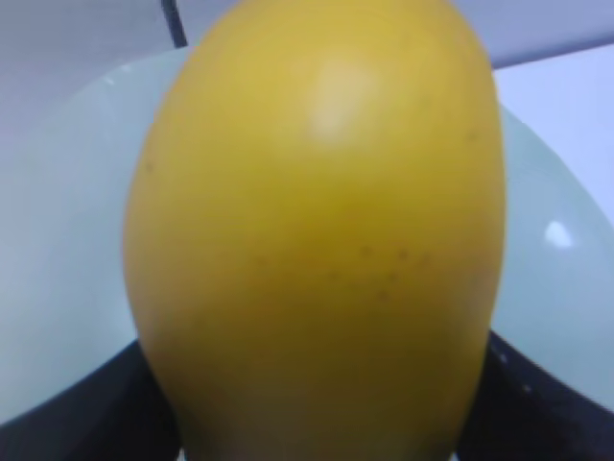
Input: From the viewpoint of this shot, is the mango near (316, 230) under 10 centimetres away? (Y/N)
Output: Y
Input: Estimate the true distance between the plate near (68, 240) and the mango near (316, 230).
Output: The direct distance between the plate near (68, 240) and the mango near (316, 230) works out to 12.0 centimetres.
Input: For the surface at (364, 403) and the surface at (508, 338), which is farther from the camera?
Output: When the surface at (364, 403) and the surface at (508, 338) are compared by camera distance, the farther is the surface at (508, 338).
